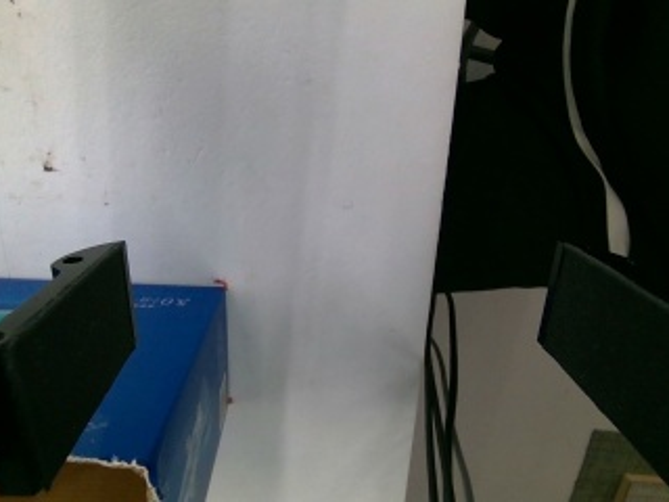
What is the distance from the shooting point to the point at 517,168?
0.41 metres

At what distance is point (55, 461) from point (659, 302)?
99 millimetres

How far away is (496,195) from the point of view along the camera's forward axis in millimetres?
414

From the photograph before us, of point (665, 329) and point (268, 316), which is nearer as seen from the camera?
point (665, 329)

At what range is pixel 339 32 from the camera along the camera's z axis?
0.885 ft

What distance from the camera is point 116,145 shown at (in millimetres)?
280

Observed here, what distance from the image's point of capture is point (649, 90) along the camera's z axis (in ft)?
1.09

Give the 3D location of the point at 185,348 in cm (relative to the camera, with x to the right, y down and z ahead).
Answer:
(-7.9, 5.1, 23.4)

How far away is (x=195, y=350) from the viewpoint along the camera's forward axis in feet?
0.77

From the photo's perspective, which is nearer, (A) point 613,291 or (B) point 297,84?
(A) point 613,291

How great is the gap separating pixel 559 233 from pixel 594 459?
3.894 ft

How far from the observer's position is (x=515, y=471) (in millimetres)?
1311

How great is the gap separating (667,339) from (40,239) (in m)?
0.34

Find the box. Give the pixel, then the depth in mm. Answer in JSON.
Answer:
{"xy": [157, 367], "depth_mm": 215}

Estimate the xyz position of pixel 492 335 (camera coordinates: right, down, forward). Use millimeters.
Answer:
(386, 209, 1153)

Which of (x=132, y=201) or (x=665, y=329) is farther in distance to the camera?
(x=132, y=201)

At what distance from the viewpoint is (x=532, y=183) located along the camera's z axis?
40.8 cm

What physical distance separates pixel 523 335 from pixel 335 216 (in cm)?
100.1
